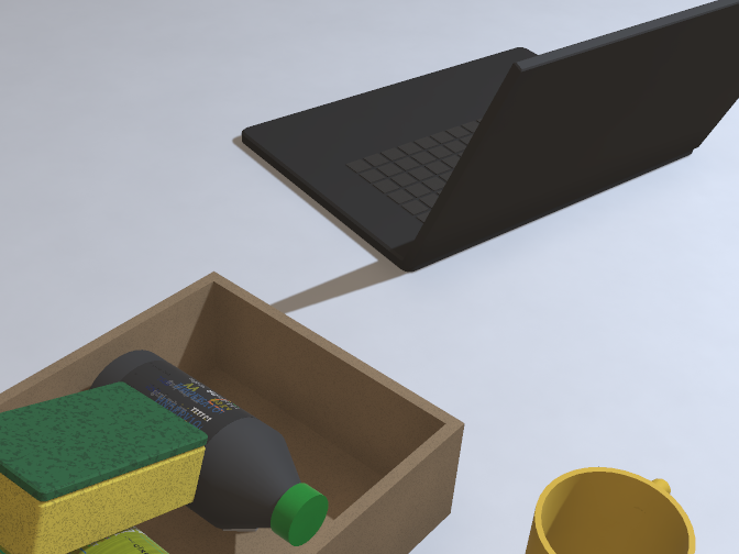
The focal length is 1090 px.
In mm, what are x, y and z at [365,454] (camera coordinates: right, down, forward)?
(-2, 109, 669)

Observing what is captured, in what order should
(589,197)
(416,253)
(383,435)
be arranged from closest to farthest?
1. (383,435)
2. (416,253)
3. (589,197)

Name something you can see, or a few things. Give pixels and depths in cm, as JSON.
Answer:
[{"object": "sponge", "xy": [72, 468], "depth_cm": 50.4}, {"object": "bottle", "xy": [233, 454], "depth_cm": 57.2}, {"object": "laptop", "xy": [528, 131], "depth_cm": 74.5}]

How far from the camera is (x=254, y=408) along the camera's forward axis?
708 millimetres

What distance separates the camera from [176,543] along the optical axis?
618 mm

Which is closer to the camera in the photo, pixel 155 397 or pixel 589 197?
pixel 155 397

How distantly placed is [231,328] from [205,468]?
0.148m

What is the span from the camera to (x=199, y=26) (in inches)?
46.01

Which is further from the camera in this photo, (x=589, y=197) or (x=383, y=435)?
(x=589, y=197)

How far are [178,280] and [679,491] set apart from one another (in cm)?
38.6

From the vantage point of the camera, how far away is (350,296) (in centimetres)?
81.3

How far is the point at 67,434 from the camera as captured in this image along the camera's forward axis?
0.531 metres

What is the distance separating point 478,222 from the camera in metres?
0.838

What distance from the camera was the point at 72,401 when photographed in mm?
563

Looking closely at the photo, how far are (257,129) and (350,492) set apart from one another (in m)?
0.425

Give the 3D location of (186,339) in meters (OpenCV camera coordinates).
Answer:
(-0.116, 0.039, 0.700)

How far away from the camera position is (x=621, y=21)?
1.259m

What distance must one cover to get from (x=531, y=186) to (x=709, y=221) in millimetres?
190
